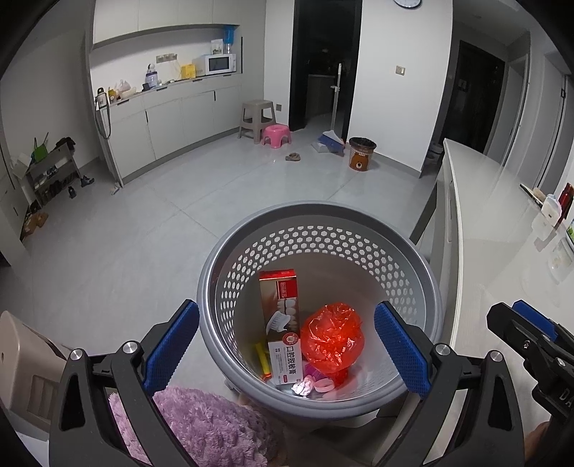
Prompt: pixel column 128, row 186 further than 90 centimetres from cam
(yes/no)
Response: yes

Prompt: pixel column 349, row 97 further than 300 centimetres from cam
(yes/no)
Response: no

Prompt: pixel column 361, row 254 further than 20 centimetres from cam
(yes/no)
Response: yes

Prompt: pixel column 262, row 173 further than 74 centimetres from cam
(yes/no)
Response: yes

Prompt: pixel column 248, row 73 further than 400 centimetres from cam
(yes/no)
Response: no

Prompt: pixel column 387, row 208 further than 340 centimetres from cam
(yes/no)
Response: no

